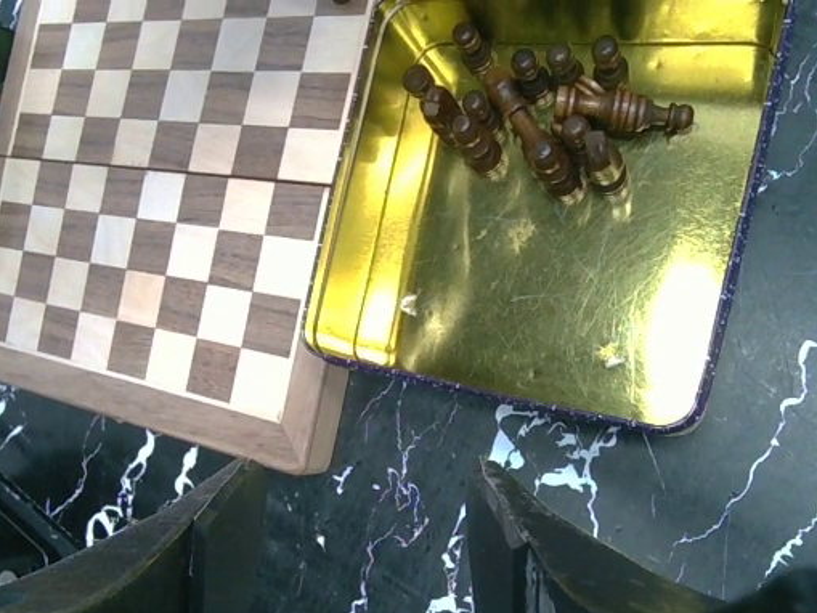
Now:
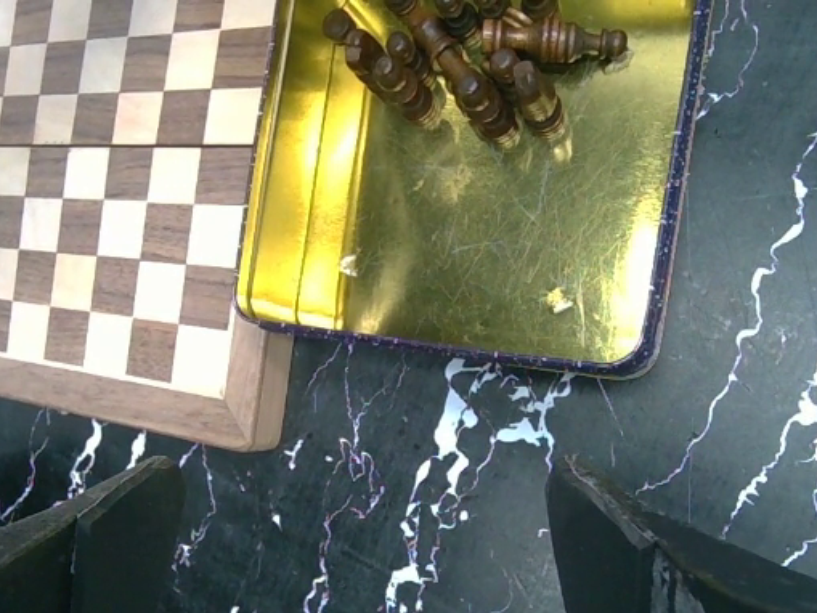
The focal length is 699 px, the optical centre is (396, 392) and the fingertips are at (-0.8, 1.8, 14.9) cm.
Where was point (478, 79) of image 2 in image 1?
[550, 142]
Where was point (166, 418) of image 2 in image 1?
[222, 436]
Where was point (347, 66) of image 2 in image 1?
[422, 117]
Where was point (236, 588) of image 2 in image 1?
[277, 603]
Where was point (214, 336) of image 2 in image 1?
[275, 362]
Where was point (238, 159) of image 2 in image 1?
[310, 196]
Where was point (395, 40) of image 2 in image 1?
[471, 98]
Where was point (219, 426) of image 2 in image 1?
[274, 448]
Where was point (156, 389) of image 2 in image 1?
[215, 407]
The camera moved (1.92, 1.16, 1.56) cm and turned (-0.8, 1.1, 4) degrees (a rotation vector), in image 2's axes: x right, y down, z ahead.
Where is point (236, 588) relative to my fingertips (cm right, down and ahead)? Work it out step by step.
Same point in image 1: (277, 603)
Lens distortion: small
Without the rotation = (277, 603) rotated by (0.8, -1.1, -4) degrees = (278, 601)
Shift in x = 278 - 236 = 42 px
Pixels from centre = 278 - 396 = -118 px
Depth = (focal length * move right - pixels from centre * move ahead) / shift = (699 * 1.92 - (-118) * 1.56) / 42 = (1342.08 - (-184.08)) / 42 = 1526.16 / 42 = 36.3 cm
Right of the camera = (x - centre x) * depth / focal length = (236 - 396) * 36.3 / 699 = -8.3 cm
Down from the camera = (y - centre y) * depth / focal length = (588 - 392) * 36.3 / 699 = 10.2 cm
Offset = (right, down, depth) - fingertips = (-8.3, 10.2, 36.3) - (-0.8, 1.8, 14.9) = (-7.5, 8.4, 21.4) cm
If I closed now, would that point be between the fingertips? no
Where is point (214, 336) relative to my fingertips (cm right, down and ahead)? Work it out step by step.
Same point in image 1: (275, 362)
Lens distortion: small
Without the rotation = (275, 362) rotated by (0.8, -1.1, -4) degrees = (259, 361)
Shift in x = 259 - 214 = 45 px
Pixels from centre = 259 - 396 = -137 px
Depth = (focal length * move right - pixels from centre * move ahead) / shift = (699 * 1.92 - (-137) * 1.56) / 45 = (1342.08 - (-213.72)) / 45 = 1555.8 / 45 = 34.6 cm
Right of the camera = (x - centre x) * depth / focal length = (214 - 396) * 34.6 / 699 = -9.0 cm
Down from the camera = (y - centre y) * depth / focal length = (336 - 392) * 34.6 / 699 = -2.8 cm
Offset = (right, down, depth) - fingertips = (-9.0, -2.8, 34.6) - (-0.8, 1.8, 14.9) = (-8.2, -4.6, 19.7) cm
If I closed now, would that point be between the fingertips? no
